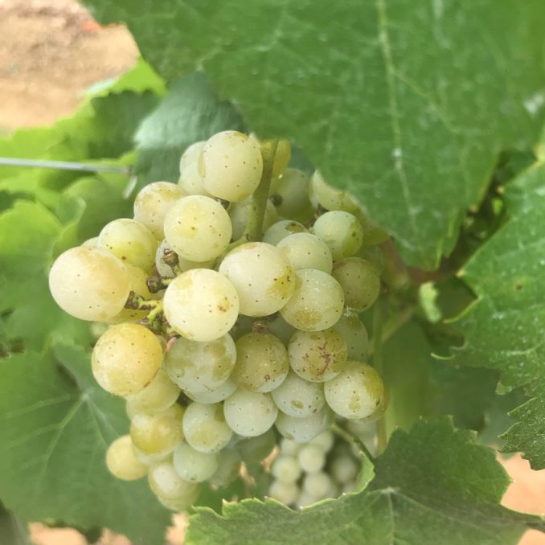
- depth of the grape leaf at pixel (180, 126)
Measure in cm.
- It's about 30.9 cm away.
- Calculate the distance from the spot at (382, 119) to the green grape at pixel (89, 283). Measure in cm.
- I get 8.3 cm.
- If you stretched a string from the grape leaf at pixel (180, 126) straight to the spot at (318, 107), how long would it be (cm)?
- approx 13.9 cm
- Checking: how far is the green grape at pixel (89, 283) from my camera right now (cm)?
- About 23.0 cm from the camera.
- Is the spot at (382, 119) less than 40 cm away from where the picture was taken? Answer yes or no.
- Yes.
